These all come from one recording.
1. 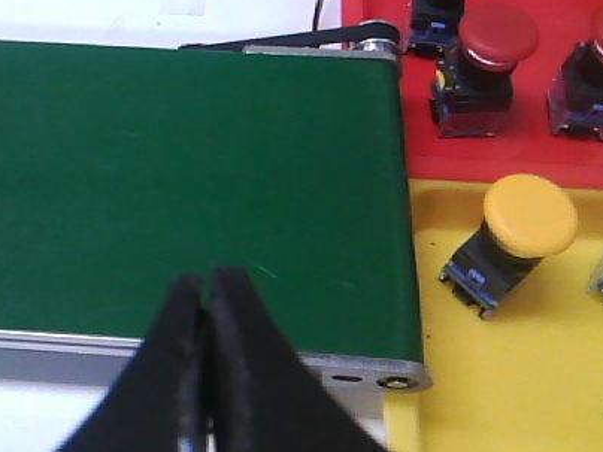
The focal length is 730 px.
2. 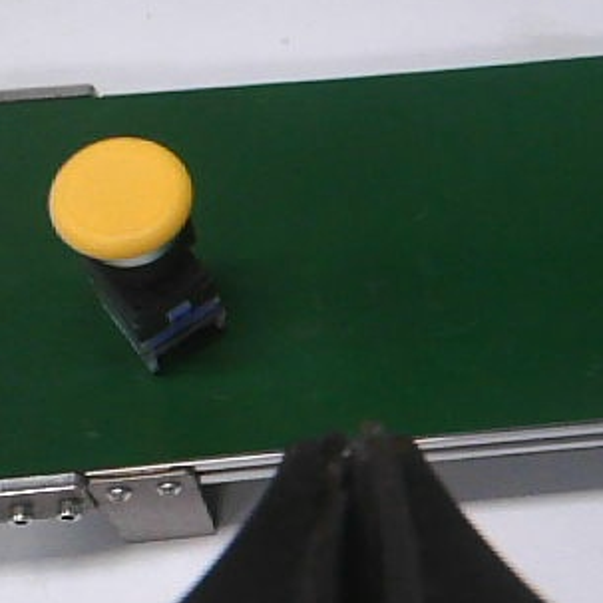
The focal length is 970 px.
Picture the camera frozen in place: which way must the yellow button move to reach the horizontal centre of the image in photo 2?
right
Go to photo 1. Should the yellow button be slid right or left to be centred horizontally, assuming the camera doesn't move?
left
